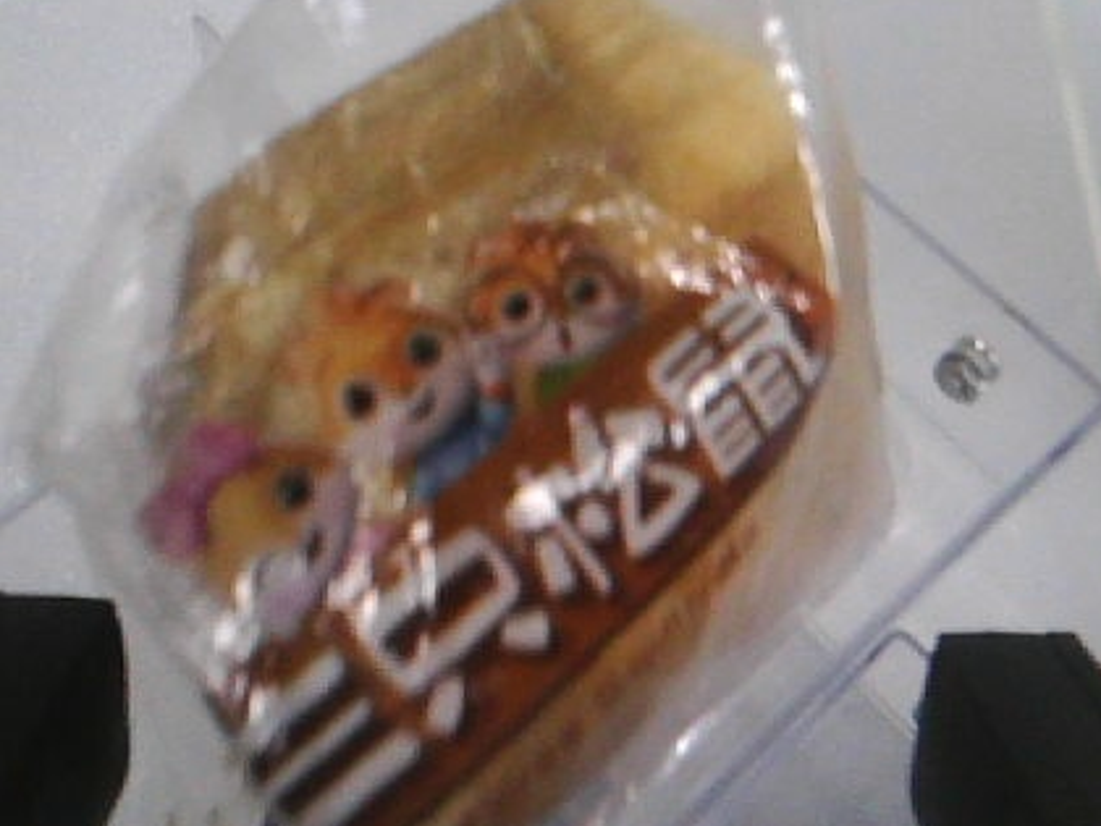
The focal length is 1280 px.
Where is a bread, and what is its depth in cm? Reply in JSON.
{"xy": [522, 428], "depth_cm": 11.1}
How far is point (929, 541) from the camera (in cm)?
29.2
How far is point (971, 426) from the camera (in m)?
0.305
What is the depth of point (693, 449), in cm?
11.3
